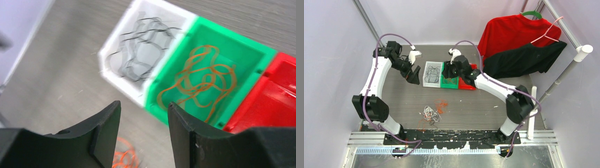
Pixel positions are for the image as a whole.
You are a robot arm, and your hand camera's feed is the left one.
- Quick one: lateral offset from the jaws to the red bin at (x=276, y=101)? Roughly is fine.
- Right 22 centimetres.
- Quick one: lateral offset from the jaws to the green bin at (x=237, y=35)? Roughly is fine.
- Right 14 centimetres.
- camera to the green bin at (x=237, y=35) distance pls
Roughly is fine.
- 22 centimetres.
